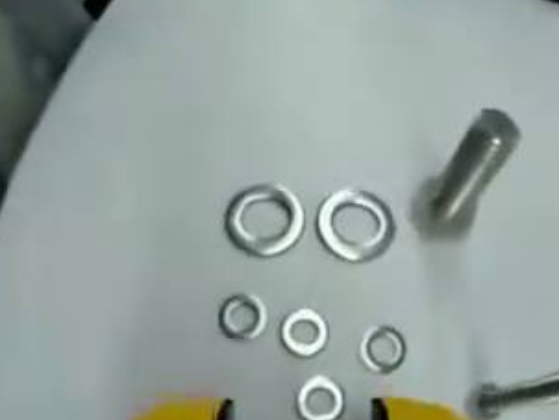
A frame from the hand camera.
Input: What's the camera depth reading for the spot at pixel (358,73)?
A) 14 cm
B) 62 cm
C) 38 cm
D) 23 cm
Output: D) 23 cm
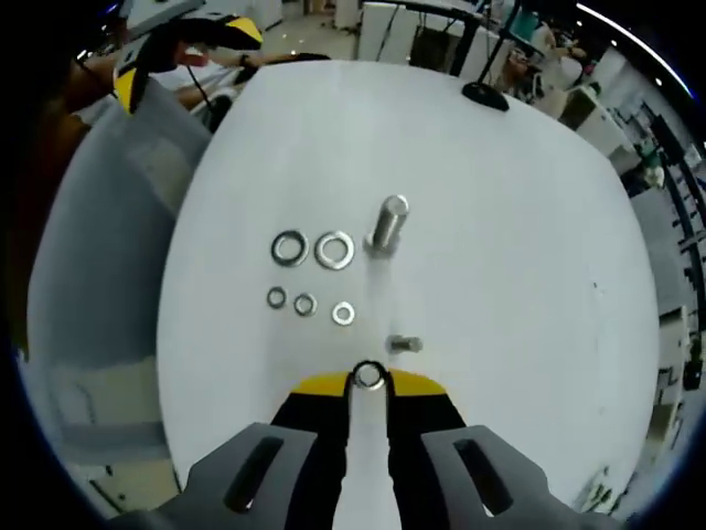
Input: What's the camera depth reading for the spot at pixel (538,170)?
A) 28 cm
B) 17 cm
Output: A) 28 cm
